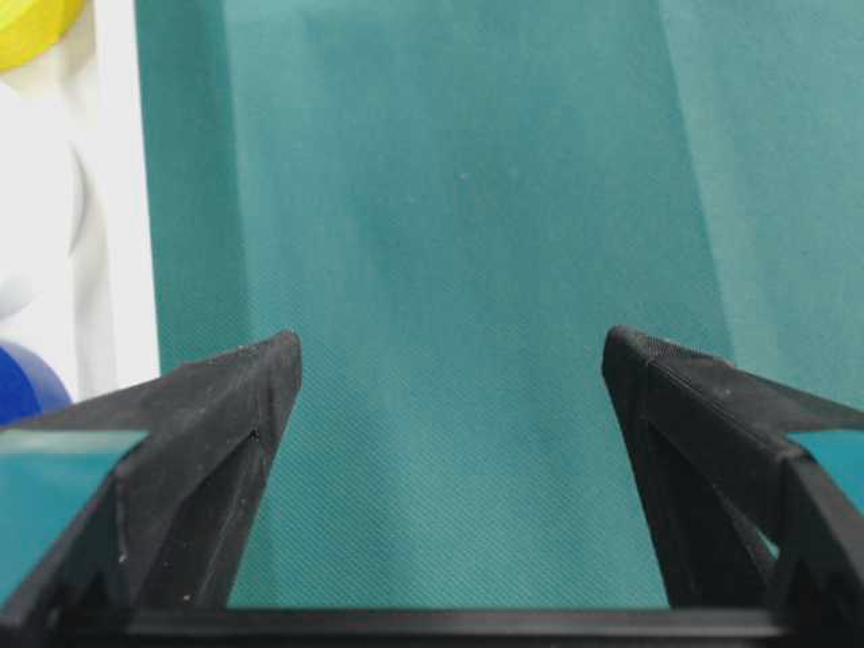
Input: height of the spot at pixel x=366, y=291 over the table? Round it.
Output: Its height is 0 inches.
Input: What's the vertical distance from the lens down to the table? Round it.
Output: It's 10 inches up.
